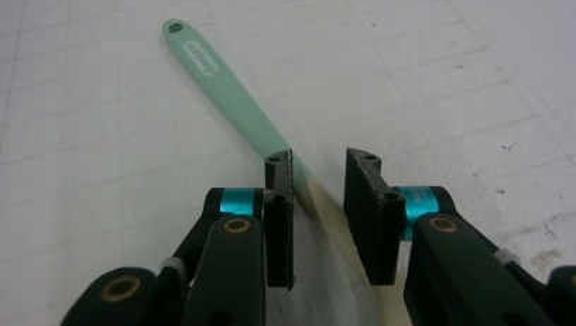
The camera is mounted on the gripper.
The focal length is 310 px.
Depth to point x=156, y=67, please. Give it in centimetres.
14.3 centimetres

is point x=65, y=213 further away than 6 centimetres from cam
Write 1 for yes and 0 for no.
1

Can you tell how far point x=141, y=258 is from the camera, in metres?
0.105 metres

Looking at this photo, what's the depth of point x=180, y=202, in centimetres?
11.4 centimetres

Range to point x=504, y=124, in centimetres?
12.4 centimetres

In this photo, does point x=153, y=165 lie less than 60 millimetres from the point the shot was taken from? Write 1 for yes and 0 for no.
0

